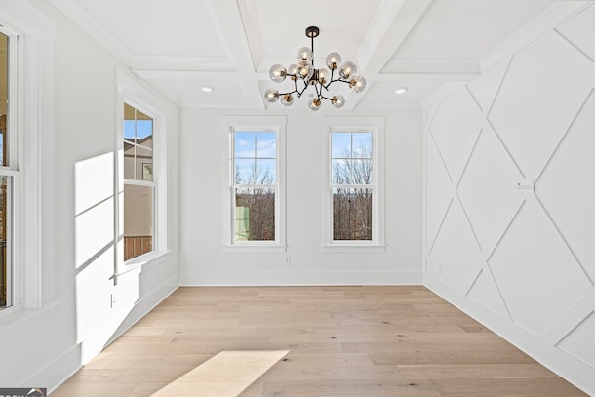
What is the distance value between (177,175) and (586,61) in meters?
4.22

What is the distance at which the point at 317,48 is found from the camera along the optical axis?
9.60 ft

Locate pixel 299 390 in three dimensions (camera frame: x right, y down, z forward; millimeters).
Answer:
(15, 1230, 2033)

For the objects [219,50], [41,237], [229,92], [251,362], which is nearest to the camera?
[41,237]

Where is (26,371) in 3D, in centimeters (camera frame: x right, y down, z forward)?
(-156, 99, 182)

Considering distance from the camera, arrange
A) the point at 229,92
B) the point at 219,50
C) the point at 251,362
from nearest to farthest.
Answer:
the point at 251,362 → the point at 219,50 → the point at 229,92

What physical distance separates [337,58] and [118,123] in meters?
1.97

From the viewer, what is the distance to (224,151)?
4.47 meters

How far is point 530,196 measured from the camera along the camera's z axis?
2488 mm

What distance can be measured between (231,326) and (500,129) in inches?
121

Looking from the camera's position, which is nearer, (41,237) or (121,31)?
(41,237)

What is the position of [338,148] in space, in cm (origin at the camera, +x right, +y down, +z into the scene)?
(60, -72, 463)

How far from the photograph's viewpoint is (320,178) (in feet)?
14.8

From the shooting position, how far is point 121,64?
2913 mm

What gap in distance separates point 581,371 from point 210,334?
275cm

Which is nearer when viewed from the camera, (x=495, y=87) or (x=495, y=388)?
(x=495, y=388)

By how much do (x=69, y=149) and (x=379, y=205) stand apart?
3622 mm

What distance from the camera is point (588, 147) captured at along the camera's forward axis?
2.04 m

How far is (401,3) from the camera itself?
6.86ft

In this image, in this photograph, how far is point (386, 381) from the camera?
2.13 metres

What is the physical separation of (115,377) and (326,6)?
2.97 m

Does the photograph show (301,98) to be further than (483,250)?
Yes

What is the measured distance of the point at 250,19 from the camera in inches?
95.5
